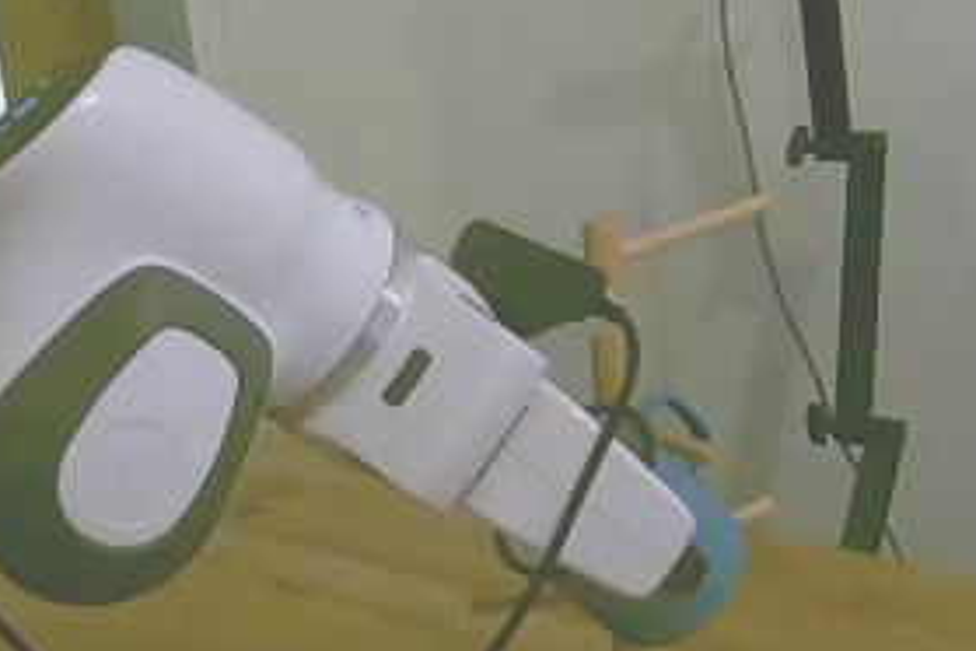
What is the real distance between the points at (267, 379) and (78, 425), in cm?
6.6
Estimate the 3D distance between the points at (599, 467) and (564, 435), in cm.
1.6
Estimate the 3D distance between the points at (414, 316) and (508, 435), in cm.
5.3
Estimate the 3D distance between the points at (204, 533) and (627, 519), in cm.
13.9
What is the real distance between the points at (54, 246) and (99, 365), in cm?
4.5
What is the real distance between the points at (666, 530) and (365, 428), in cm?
10.5
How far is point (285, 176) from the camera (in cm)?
46.6
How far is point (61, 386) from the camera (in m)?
0.41
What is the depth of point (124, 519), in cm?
41.6
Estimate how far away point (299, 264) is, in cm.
46.4
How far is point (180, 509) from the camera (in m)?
0.42
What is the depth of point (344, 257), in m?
0.47
